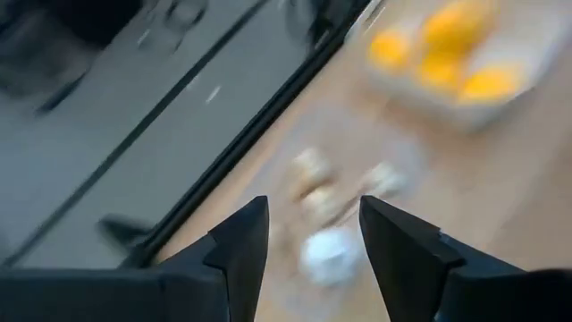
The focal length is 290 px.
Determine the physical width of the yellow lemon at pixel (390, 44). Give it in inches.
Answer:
1.9 in
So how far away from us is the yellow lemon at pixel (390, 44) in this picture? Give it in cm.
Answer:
35.5 cm
